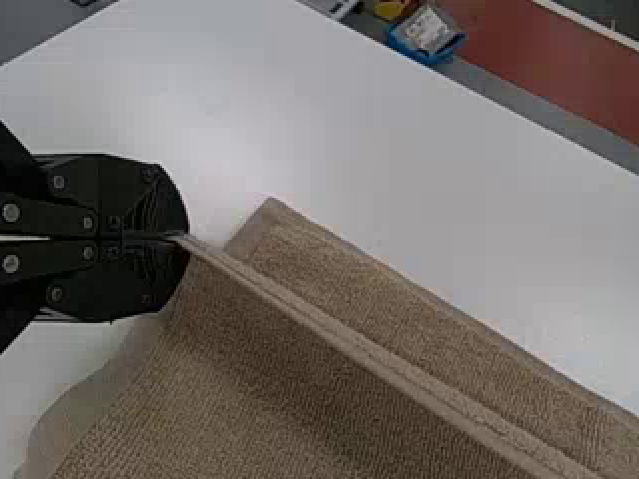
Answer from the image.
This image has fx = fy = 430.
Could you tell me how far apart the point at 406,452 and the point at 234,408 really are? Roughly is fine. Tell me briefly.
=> Close to 80 mm.
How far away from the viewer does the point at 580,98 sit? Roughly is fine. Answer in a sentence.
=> It's about 1892 mm away.
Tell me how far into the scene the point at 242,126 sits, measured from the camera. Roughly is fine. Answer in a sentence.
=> I'd say 279 mm.
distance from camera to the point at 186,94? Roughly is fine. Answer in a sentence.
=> That's 283 mm.
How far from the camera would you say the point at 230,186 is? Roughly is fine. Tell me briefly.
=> 253 mm, roughly.
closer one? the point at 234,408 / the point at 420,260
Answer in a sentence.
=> The point at 234,408 is the nearer one.
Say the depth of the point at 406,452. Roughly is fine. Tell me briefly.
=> Roughly 194 mm.
